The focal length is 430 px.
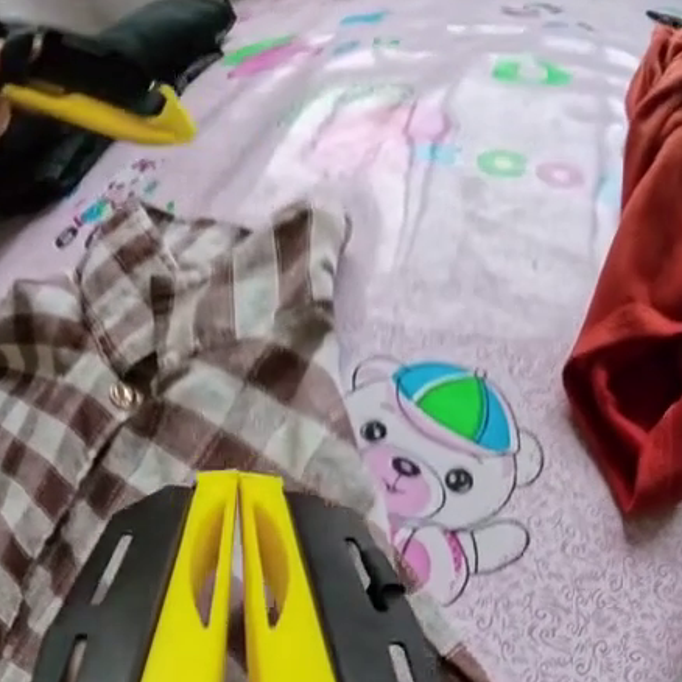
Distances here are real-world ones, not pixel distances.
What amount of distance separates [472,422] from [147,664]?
7.61 inches

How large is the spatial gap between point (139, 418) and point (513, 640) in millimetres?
226

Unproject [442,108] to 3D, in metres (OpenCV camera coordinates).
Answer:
(0.109, -0.231, 0.417)

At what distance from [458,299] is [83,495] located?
25.5 cm

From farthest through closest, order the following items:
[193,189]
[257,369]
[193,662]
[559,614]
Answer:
1. [193,189]
2. [257,369]
3. [559,614]
4. [193,662]

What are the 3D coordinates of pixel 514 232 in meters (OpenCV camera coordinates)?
(0.117, -0.076, 0.292)

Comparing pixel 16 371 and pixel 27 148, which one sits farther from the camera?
pixel 27 148

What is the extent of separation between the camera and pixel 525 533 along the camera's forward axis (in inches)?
7.00

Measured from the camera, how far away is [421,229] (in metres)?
0.31

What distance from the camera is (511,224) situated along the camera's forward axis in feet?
0.98

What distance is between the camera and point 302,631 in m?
0.06

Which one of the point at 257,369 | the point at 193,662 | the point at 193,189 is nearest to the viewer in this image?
the point at 193,662

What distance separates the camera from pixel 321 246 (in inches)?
10.66

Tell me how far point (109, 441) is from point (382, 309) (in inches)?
7.24

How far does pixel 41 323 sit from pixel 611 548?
419 millimetres

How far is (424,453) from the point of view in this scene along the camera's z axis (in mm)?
211

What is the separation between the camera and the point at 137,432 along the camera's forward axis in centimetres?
22.5

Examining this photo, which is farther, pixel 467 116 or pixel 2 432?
pixel 467 116

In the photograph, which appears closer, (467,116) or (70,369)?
(70,369)

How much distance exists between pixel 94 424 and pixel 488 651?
9.85 inches

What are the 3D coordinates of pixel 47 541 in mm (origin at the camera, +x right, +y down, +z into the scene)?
(-180, 117, 205)

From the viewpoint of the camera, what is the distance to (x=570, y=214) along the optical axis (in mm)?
295

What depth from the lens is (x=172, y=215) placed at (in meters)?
0.41
